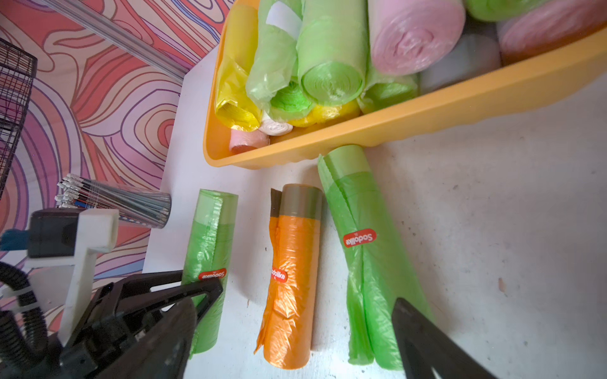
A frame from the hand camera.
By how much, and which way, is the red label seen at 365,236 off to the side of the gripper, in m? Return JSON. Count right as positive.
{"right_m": 0.051}

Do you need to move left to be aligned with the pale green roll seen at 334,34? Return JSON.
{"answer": false}

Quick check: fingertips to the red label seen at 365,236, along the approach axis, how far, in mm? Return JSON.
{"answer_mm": 61}

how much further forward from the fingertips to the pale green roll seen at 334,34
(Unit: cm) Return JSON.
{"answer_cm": 10.6}

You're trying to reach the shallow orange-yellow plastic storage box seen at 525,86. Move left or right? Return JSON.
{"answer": "right"}

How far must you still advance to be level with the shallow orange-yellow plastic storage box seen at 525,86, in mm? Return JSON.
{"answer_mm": 44}

